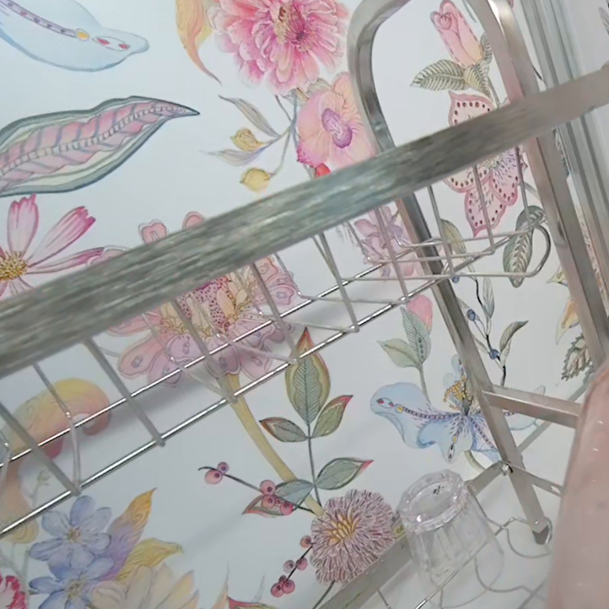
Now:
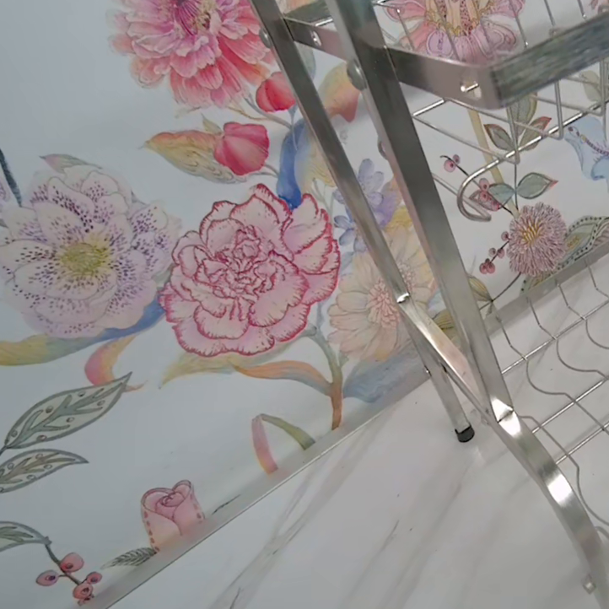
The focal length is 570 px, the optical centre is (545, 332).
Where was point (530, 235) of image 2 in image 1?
[342, 532]
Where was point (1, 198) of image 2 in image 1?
out of view
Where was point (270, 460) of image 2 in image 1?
out of view
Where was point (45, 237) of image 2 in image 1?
out of view
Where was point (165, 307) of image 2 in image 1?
out of view
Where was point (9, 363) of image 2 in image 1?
out of view
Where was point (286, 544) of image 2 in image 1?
out of view
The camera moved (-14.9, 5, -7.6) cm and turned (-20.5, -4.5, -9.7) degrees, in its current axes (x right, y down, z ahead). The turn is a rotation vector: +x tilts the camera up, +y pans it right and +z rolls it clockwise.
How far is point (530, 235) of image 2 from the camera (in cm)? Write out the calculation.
Same point in image 1: (342, 532)
Lens distortion: small, but non-square pixels can throw off triangulation
Depth by eye: about 68.6 cm
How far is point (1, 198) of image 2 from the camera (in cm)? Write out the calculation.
Same point in image 1: out of view, so can't triangulate
Depth by eye: about 38.8 cm
